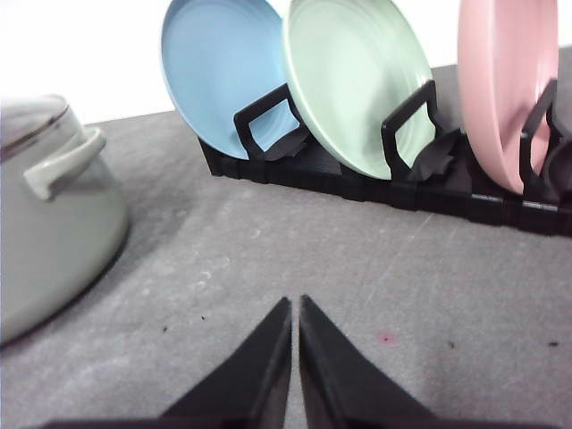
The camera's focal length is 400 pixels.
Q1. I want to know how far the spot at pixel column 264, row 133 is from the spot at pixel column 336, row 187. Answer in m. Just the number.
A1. 0.147

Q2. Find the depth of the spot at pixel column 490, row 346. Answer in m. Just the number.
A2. 0.233

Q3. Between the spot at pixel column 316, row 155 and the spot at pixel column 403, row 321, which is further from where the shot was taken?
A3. spot at pixel column 316, row 155

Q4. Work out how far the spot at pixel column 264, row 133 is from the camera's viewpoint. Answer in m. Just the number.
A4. 0.495

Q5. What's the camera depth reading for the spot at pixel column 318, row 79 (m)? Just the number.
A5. 0.346

